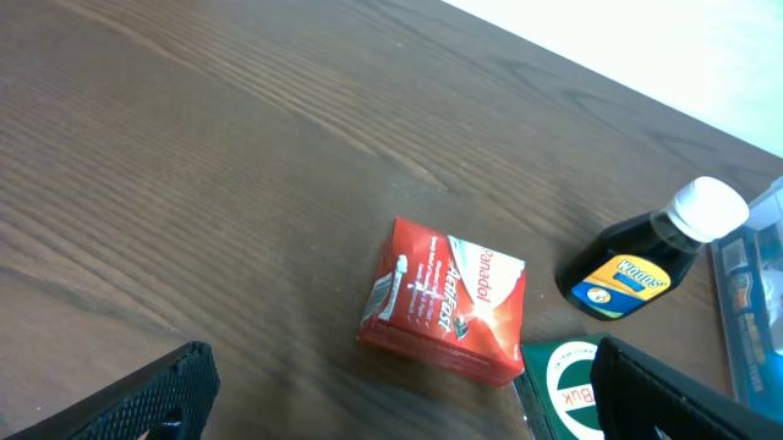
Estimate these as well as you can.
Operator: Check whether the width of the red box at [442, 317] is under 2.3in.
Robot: no
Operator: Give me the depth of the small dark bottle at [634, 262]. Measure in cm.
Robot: 23.1cm
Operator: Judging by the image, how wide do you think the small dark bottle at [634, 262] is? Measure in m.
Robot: 0.048m
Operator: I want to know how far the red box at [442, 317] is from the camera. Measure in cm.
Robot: 20.5cm
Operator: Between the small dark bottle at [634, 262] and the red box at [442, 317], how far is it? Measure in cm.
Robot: 12.2cm
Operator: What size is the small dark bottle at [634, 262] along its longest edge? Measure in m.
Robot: 0.114m
